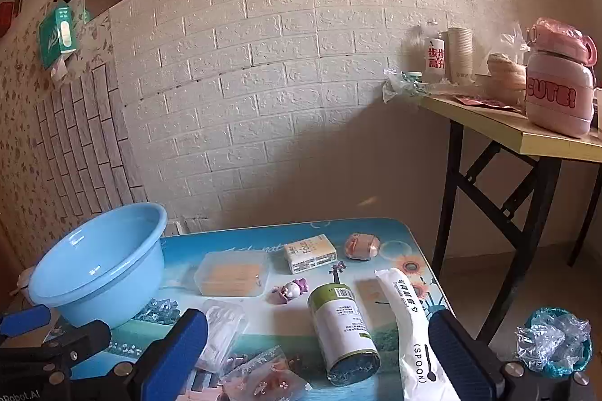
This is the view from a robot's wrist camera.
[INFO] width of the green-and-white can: 4.3 centimetres
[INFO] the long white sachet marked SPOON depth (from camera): 22.5 centimetres
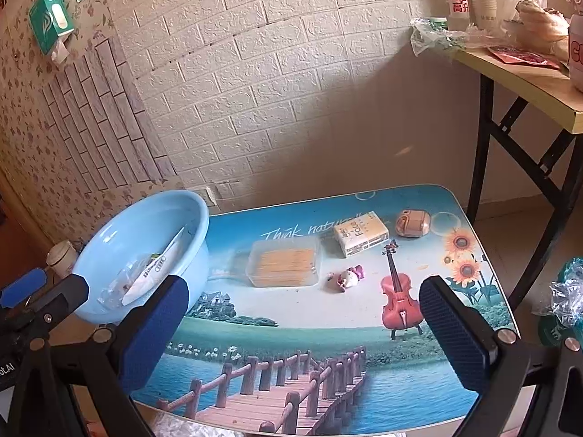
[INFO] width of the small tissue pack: 6.5 centimetres
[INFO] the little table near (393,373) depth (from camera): 21.3 centimetres
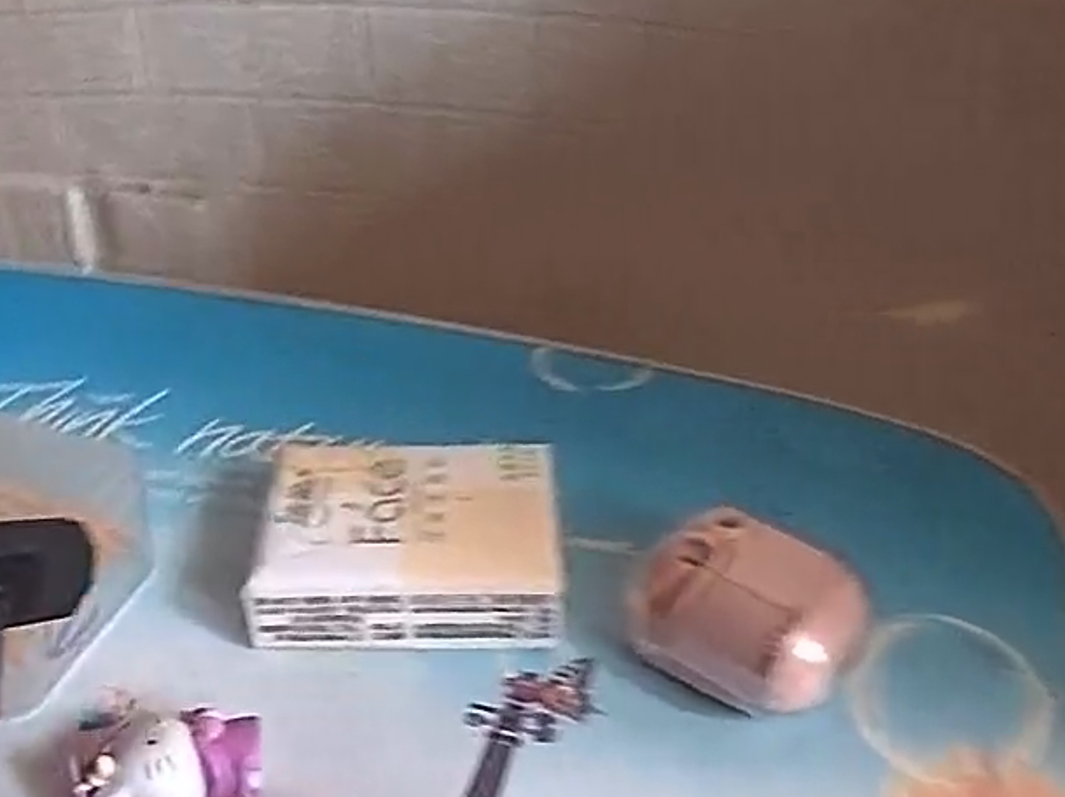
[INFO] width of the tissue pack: 6.3 centimetres
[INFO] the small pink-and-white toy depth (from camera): 18.0 centimetres
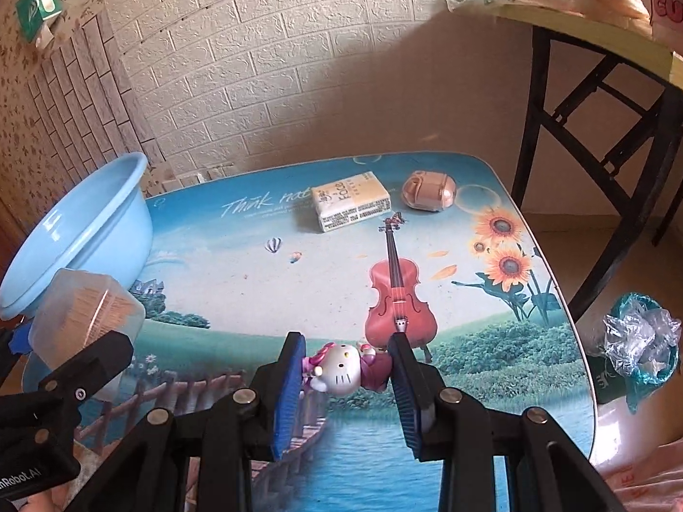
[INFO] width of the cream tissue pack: 6.3 centimetres
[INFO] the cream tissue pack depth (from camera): 24.5 centimetres
